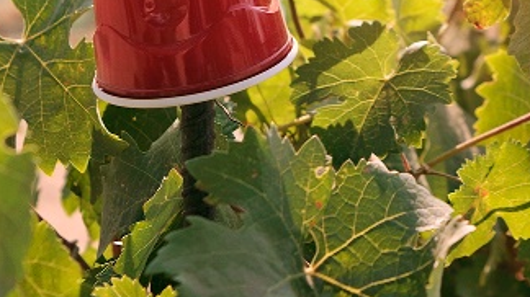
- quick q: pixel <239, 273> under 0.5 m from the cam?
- No
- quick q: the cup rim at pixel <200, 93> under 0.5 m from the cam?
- No
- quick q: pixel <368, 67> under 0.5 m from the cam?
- No
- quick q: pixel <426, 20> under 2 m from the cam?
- Yes
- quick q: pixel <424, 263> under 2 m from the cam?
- Yes
